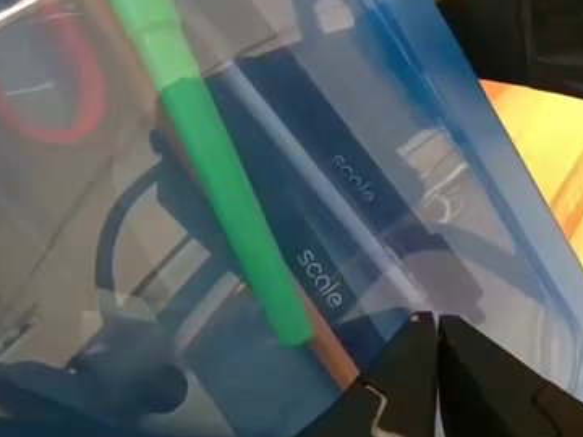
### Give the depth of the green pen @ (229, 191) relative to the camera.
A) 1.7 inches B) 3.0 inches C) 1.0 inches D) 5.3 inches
D

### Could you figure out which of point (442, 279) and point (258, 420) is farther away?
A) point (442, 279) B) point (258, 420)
A

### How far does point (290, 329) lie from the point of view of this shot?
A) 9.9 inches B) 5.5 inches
B

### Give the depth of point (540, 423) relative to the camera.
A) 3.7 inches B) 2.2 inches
B

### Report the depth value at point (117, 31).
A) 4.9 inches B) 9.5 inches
A

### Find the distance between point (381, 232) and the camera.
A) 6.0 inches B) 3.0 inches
A

